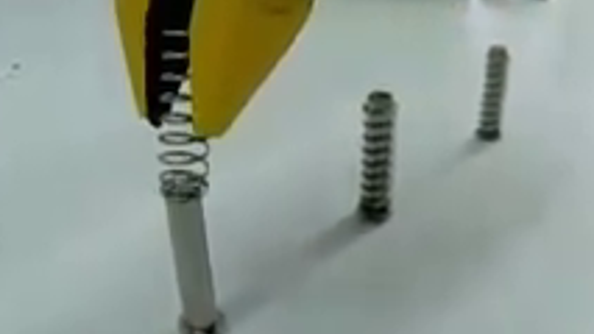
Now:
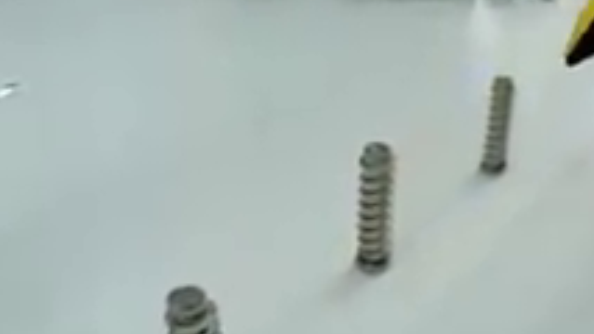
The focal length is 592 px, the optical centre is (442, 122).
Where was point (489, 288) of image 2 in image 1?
[488, 234]
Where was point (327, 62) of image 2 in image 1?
[327, 47]
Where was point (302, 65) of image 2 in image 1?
[303, 50]
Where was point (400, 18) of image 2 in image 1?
[396, 11]
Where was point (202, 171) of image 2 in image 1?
hidden
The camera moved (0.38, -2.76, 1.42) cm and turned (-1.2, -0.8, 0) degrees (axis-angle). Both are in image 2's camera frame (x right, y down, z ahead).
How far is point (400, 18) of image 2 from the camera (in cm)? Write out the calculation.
Match in image 1: (396, 11)
Lens distortion: small
With the camera's turn undone = (396, 11) rotated by (1.2, 0.8, 0) degrees = (404, -2)
Disparity in y = -2 - 18 = -20 px
Pixels from centre = -2 - 122 = -124 px
Depth = (focal length * move down - pixels from centre * move ahead) / disparity = (592 * (-2.76) - (-124) * 1.42) / (-20) = (-1633.92 - (-176.08)) / (-20) = -1457.84 / (-20) = 72.9 cm
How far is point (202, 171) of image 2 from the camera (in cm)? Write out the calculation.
Match in image 1: hidden, so can't triangulate
Estimated depth ~ 32.8 cm
